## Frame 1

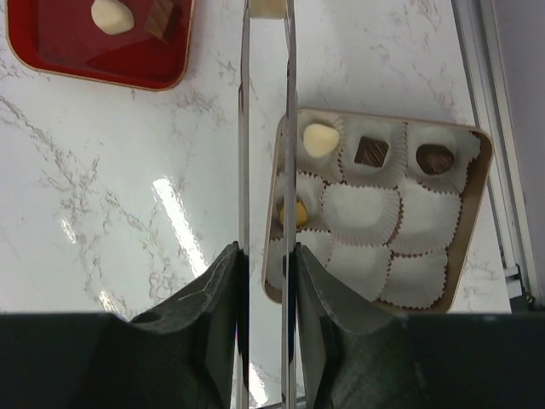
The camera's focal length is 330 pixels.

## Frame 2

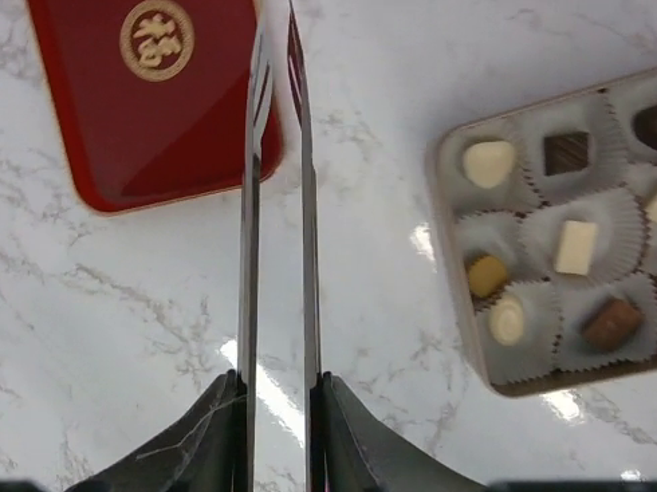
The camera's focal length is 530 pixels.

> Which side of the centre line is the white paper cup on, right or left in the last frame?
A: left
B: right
B: right
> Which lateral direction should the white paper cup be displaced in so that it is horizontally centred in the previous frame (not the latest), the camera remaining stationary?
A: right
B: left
B: left
